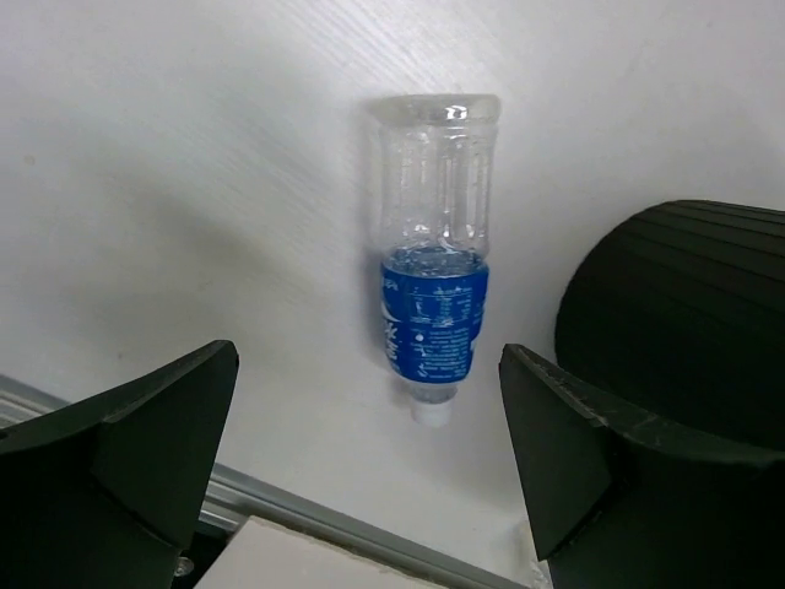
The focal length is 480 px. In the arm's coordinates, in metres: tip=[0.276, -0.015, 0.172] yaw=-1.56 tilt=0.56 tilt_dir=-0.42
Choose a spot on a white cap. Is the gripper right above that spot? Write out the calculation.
White cap: pixel (429, 414)
Going straight down, the gripper lands at: (309, 230)
Gap right in the image: about 0.071 m
Gap up in the image: about -0.122 m
Image right, in the arm's axes = (cos(yaw), sin(yaw)) = (cos(-1.56), sin(-1.56)) = (0.011, -1.000)
Image up, in the arm's axes = (-sin(yaw), cos(yaw)) = (1.000, 0.011)
Move = gap right * image right + gap up * image up = 0.071 * (0.011, -1.000) + (-0.122) * (1.000, 0.011) = (-0.121, -0.072) m
Target = tip + move = (0.276, -0.015) + (-0.121, -0.072) = (0.155, -0.087) m
Length of the move = sqrt((-0.121)^2 + (-0.072)^2) = 0.141 m
Lined up (within 0.02 m)? 0.141 >= 0.02, so no
